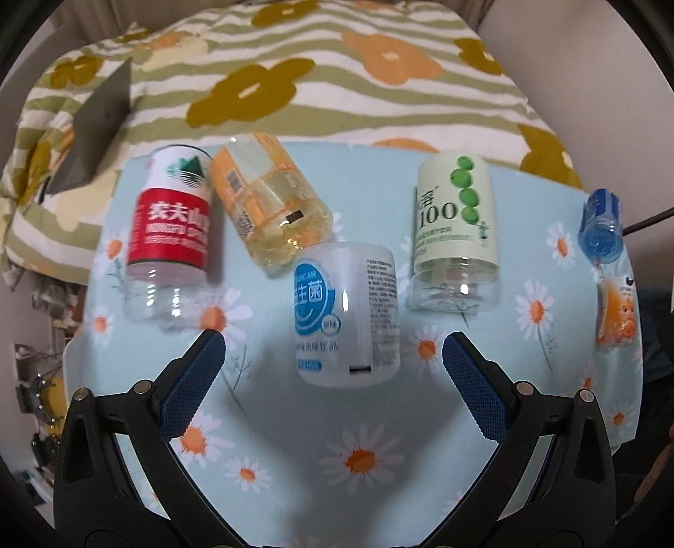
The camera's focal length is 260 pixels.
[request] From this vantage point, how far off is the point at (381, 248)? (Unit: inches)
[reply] about 6 in
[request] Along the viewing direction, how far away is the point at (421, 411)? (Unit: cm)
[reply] about 17 cm
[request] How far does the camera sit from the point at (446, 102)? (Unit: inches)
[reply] about 20 in
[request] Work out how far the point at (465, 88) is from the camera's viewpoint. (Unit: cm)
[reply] about 54 cm
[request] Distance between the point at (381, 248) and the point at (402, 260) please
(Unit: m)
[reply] about 0.06 m
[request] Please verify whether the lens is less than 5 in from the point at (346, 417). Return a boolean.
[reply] false
